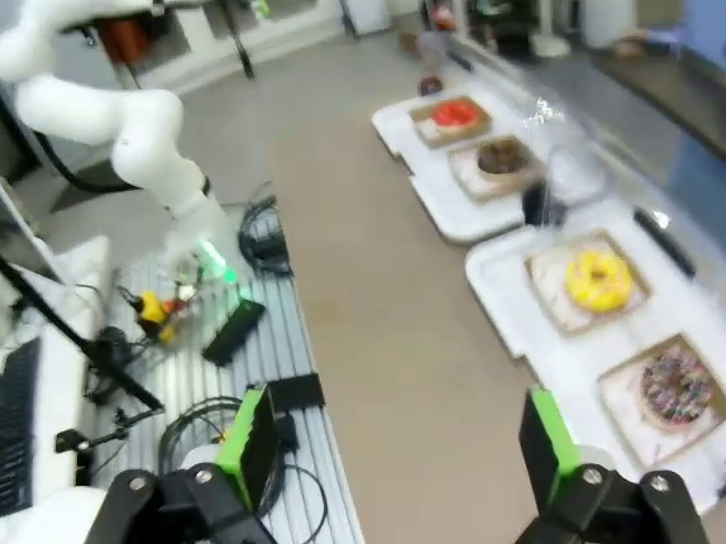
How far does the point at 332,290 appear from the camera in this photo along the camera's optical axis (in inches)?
27.68

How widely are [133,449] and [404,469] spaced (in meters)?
0.55

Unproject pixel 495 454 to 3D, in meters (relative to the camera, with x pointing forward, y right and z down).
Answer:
(0.478, 0.149, 0.208)

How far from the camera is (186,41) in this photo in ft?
11.74

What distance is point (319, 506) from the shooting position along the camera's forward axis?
0.62 m

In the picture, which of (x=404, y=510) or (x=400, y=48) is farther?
(x=400, y=48)

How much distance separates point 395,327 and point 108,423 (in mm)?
633

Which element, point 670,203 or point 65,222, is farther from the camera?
point 65,222

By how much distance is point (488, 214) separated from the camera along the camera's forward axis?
2.340 feet

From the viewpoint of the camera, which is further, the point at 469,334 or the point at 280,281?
the point at 280,281

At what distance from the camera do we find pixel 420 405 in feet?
1.78

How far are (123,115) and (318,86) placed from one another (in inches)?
107.01

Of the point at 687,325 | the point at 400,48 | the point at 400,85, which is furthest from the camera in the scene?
the point at 400,48

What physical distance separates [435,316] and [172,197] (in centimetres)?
57.5

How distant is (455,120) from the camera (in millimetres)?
873

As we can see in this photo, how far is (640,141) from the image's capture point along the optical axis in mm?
2093

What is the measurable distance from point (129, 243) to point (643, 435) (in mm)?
2801

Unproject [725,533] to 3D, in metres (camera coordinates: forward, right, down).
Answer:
(0.327, 0.396, 0.290)

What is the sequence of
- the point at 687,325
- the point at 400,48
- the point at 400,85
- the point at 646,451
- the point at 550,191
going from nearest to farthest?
the point at 646,451 < the point at 687,325 < the point at 550,191 < the point at 400,85 < the point at 400,48

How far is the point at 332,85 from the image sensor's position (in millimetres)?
3195

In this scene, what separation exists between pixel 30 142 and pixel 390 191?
15.123ft

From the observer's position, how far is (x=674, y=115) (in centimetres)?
50.1

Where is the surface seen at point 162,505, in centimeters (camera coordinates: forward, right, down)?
(9.0, -4.7, 5.4)
